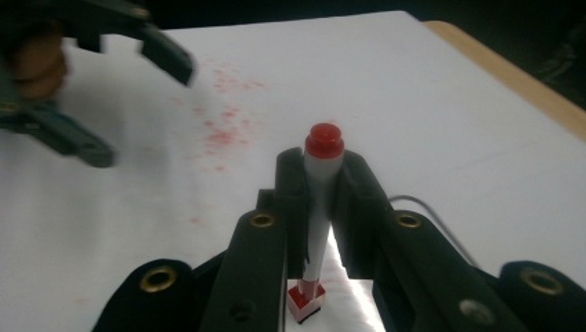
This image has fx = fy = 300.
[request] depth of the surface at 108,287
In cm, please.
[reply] 16.2 cm
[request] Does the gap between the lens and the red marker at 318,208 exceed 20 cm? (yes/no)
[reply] no
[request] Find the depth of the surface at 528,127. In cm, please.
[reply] 29.9 cm
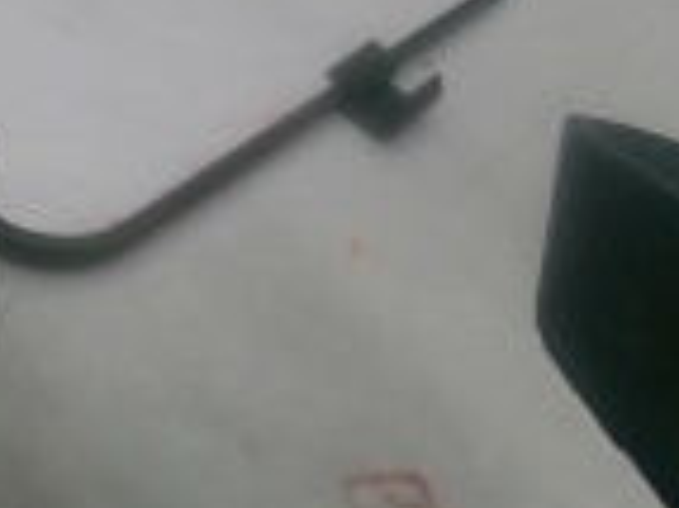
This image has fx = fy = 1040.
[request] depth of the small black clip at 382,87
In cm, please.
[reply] 21.1 cm
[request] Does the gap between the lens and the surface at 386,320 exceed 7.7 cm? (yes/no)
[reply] yes
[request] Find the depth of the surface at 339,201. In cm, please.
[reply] 19.5 cm
